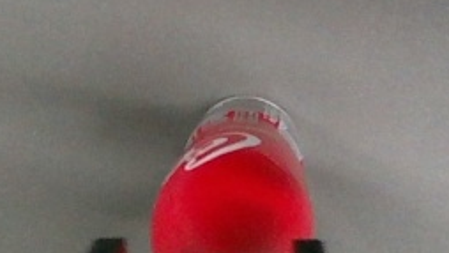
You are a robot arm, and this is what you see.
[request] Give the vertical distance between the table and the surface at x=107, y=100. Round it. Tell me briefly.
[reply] It's 0 cm up.
